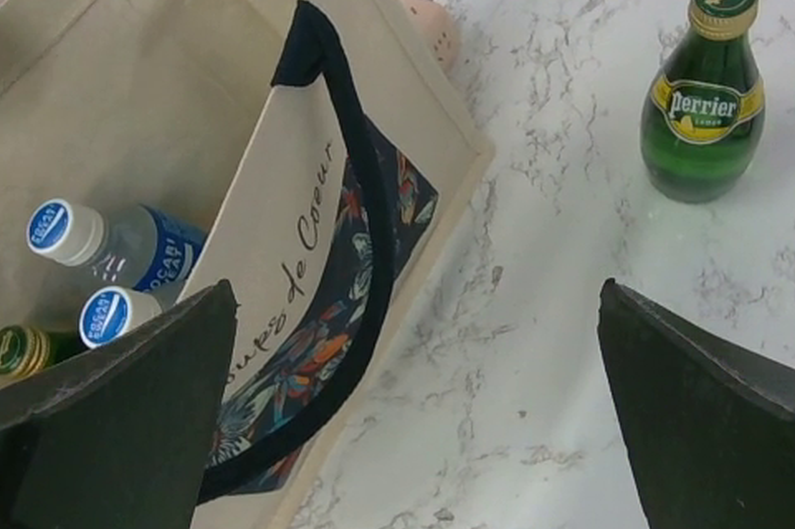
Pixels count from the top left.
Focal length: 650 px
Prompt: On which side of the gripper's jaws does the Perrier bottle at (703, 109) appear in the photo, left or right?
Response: Right

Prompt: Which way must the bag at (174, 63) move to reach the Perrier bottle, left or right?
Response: Right

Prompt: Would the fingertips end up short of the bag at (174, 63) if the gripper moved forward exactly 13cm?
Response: Yes

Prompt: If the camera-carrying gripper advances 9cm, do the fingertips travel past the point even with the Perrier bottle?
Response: No

